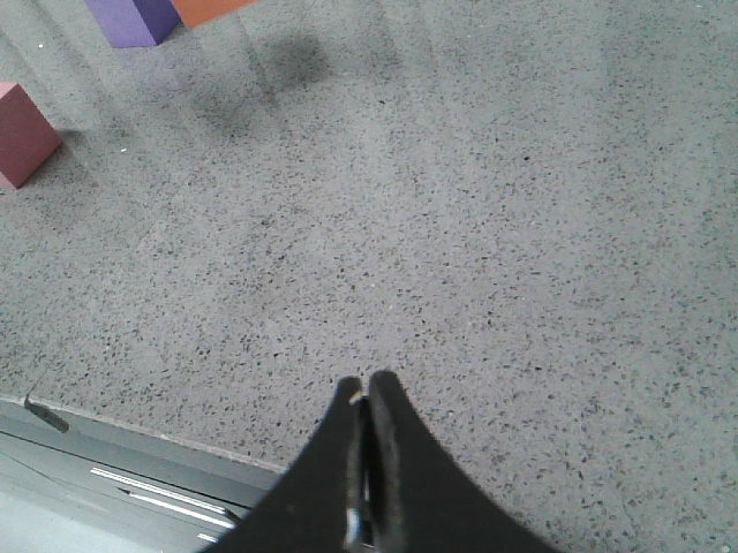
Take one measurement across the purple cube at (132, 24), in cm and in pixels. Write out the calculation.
Physical size ≈ 7.8 cm
Edges: (98, 24), (177, 24)
Apparent size = 177 - 98 = 79 px
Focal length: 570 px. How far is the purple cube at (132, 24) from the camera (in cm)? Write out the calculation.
Distance = focal length · physical size / apparent size = 570 · 7.8 / 79 = 56.3 cm
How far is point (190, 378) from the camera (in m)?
0.30
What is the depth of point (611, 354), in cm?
25.7
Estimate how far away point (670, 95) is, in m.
0.36
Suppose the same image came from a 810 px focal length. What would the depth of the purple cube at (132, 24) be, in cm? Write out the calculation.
Distance = focal length · physical size / apparent size = 810 · 7.8 / 79 = 80.0 cm
